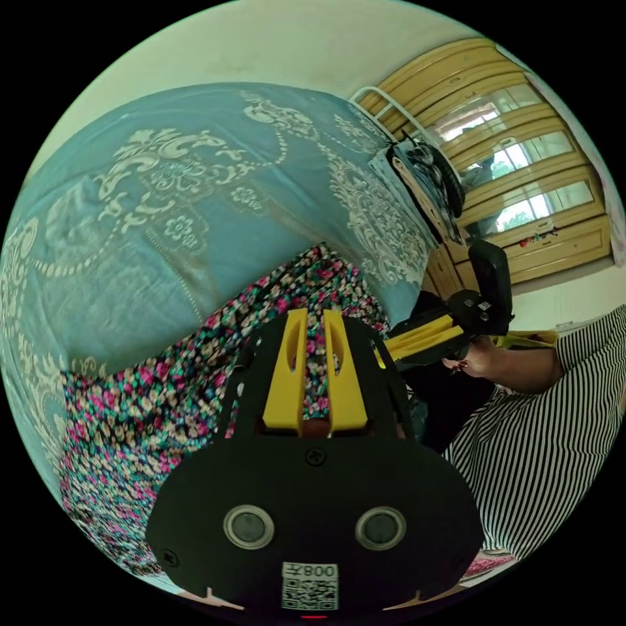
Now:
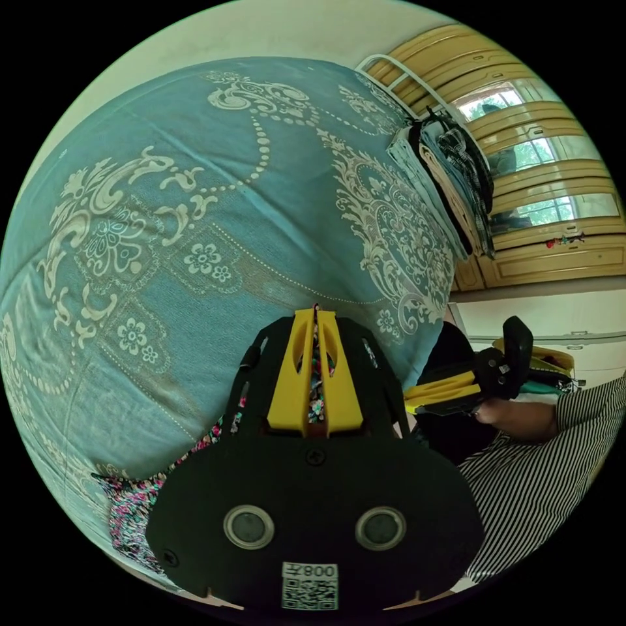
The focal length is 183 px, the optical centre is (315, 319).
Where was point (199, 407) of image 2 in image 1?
[217, 287]
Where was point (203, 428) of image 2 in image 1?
[215, 308]
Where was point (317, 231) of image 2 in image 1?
[318, 198]
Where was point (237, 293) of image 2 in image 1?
[264, 217]
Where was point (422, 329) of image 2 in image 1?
[400, 284]
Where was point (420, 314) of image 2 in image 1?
[398, 272]
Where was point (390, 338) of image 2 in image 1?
[374, 279]
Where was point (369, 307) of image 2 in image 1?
[356, 252]
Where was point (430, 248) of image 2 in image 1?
[403, 231]
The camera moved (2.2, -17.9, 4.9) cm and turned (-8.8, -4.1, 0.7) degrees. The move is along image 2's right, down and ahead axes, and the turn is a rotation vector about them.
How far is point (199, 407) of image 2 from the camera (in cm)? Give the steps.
In image 1: (217, 287)
Lens distortion: too large to triangulate
Depth by eye: about 17.4 cm
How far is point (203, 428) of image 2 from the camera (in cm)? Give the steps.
In image 1: (215, 308)
Lens distortion: too large to triangulate
Depth by eye: about 17.3 cm
